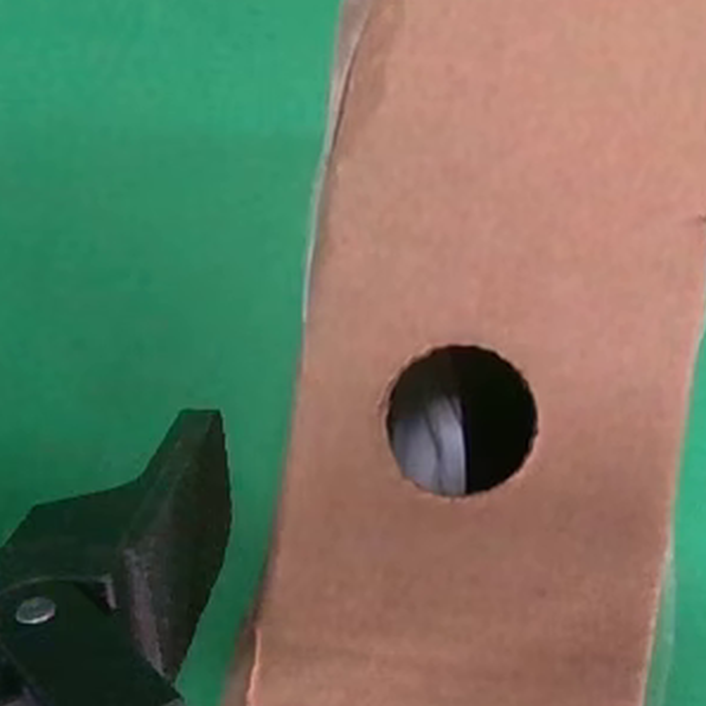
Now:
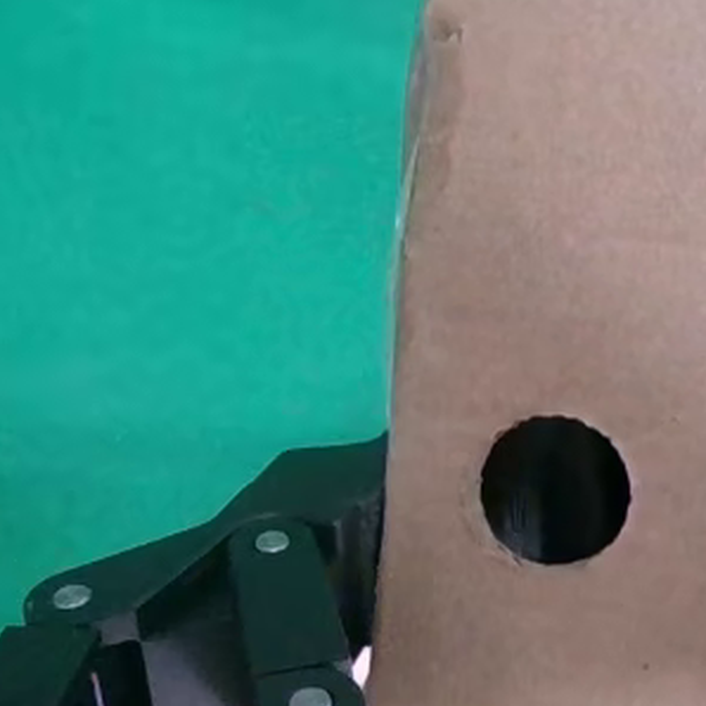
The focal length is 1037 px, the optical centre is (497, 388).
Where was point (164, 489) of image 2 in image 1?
out of view
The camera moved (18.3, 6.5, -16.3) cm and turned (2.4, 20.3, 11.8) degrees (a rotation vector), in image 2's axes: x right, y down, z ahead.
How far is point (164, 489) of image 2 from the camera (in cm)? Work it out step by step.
Same point in image 1: out of view, so can't triangulate
Depth ≈ 55.4 cm
